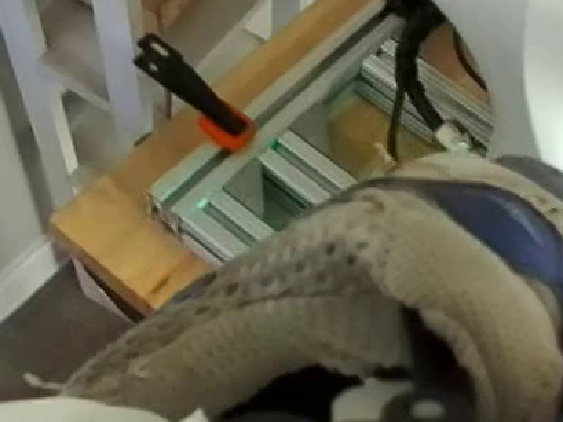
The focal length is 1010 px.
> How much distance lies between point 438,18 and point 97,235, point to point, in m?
0.293 meters
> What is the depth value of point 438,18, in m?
0.735 meters
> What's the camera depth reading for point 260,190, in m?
0.729 meters
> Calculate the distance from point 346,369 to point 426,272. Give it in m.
0.019 meters
